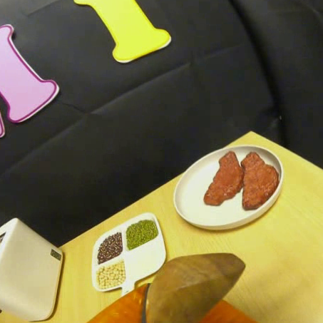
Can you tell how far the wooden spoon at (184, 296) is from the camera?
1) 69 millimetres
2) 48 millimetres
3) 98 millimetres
1) 69 millimetres
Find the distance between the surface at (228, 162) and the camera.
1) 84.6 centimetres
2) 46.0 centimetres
2) 46.0 centimetres
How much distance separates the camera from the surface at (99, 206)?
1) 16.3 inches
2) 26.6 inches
2) 26.6 inches
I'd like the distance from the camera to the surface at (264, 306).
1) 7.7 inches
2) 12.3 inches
1) 7.7 inches
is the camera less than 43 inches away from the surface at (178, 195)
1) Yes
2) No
1) Yes
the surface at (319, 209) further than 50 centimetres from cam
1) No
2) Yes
1) No
